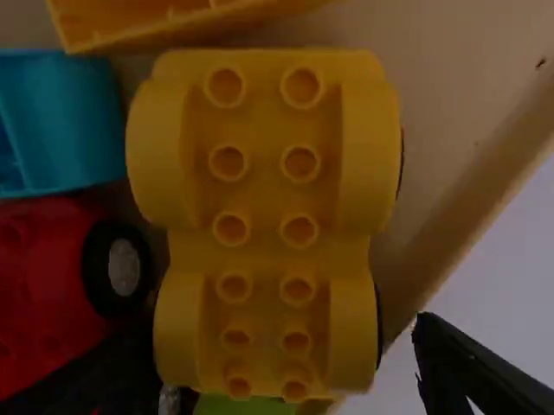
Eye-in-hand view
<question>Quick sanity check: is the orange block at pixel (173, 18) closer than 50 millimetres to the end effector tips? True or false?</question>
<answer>False</answer>
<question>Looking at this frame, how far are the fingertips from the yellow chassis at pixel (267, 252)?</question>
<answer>Distance is 29 millimetres.</answer>
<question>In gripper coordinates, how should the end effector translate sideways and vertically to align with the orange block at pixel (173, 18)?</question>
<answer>Move the gripper 24 millimetres left and 78 millimetres up.</answer>
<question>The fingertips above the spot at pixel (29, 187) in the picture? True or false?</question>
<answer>False.</answer>
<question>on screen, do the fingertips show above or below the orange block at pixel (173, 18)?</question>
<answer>The fingertips appear below the orange block at pixel (173, 18) in the 2D image.</answer>
